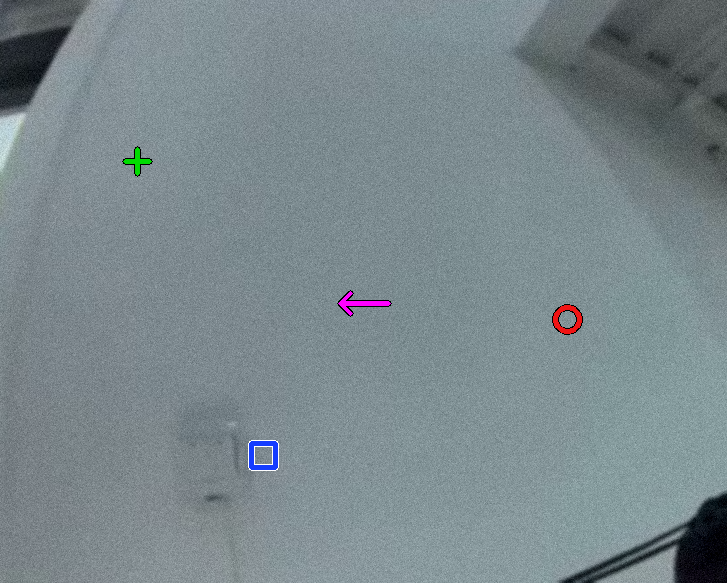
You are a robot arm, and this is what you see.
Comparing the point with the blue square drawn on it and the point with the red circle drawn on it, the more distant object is the point with the red circle drawn on it.
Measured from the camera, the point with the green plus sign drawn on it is 71.6 cm away.
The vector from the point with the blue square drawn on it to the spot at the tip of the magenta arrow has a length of 26.0 cm.
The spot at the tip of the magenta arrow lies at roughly 64.4 cm from the camera.
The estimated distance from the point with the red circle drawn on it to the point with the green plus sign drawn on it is 84.4 cm.
